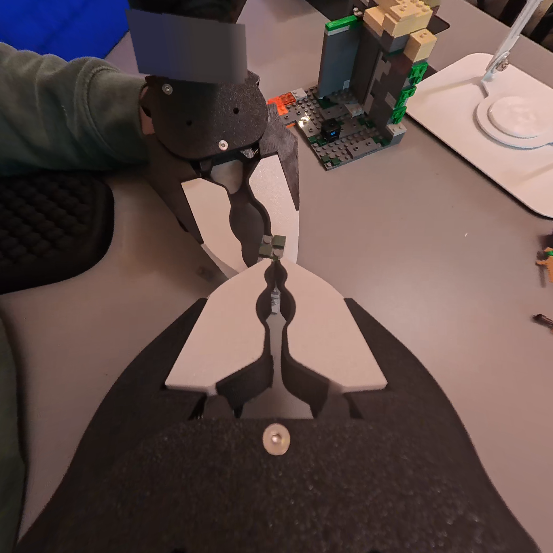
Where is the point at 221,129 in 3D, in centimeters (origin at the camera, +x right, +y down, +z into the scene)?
(-3.5, -9.3, 14.7)

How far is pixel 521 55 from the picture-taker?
315 millimetres

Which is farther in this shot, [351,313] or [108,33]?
[108,33]

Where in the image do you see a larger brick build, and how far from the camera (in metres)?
(368, 90), 0.264 metres

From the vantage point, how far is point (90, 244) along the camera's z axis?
0.732 feet

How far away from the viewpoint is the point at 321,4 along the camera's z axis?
1.221ft

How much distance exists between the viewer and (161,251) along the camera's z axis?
234mm

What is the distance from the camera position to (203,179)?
6.01 inches

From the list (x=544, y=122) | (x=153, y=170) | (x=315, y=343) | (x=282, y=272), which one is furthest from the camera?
(x=544, y=122)

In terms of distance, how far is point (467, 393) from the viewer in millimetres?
182

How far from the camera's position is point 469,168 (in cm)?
25.5

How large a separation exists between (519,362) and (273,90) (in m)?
0.394

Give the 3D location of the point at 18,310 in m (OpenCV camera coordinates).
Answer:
(-0.242, 0.032, 0.218)

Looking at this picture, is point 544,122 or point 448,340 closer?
point 448,340

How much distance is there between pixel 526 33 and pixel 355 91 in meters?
2.219

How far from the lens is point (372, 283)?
0.215m

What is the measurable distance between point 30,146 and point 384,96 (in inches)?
14.03

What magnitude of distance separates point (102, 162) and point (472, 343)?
1.288ft
